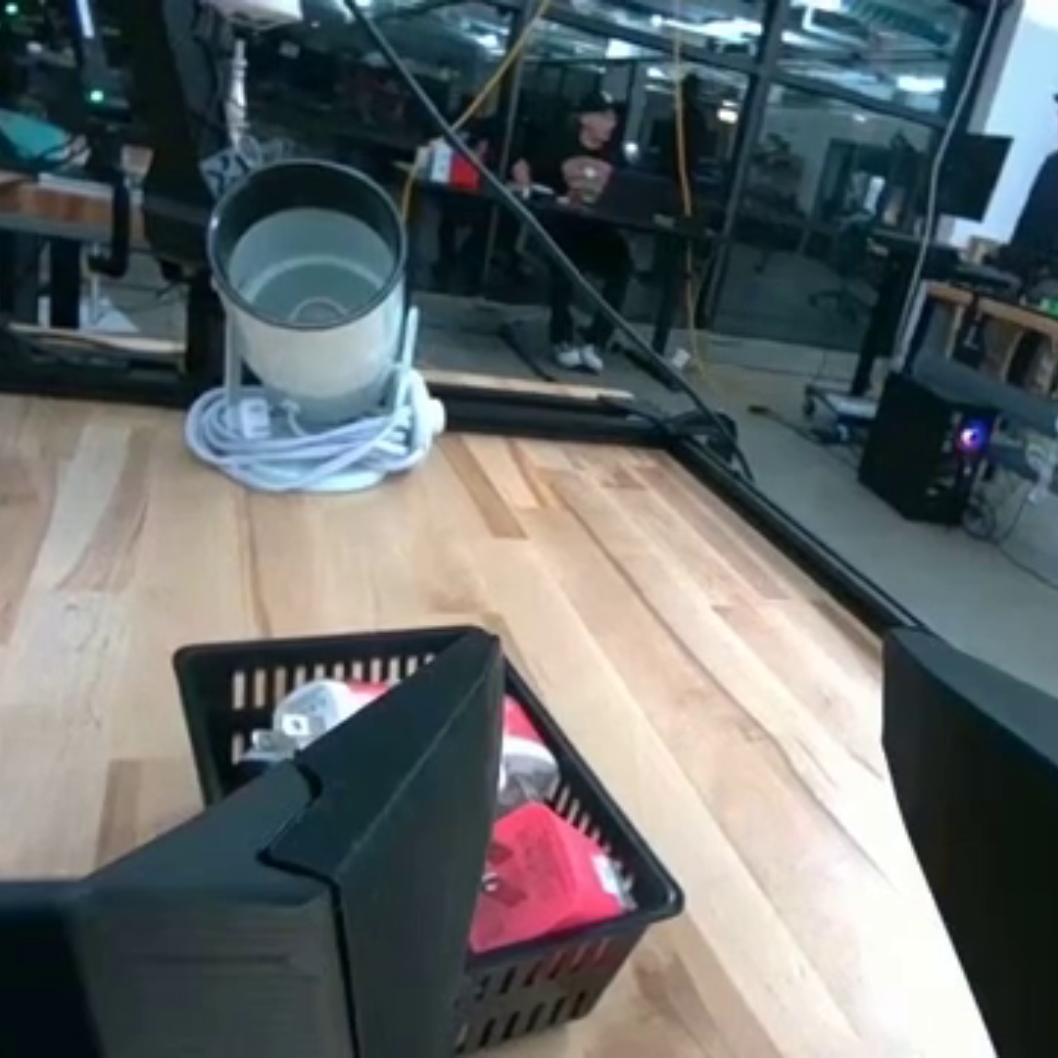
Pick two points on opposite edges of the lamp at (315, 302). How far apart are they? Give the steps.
Physical size ≈ 19.9 cm
Edges: (315, 163), (315, 489)
Apparent size = 489 - 163 = 326 px
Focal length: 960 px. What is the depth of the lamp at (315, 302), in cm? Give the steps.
Distance = focal length × physical size / apparent size = 960 × 19.9 / 326 = 58.6 cm
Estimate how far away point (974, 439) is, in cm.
328.0
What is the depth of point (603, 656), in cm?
48.7
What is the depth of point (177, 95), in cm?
58.6
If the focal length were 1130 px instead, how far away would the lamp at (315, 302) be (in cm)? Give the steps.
Distance = focal length × physical size / apparent size = 1130 × 19.9 / 326 = 69.0 cm
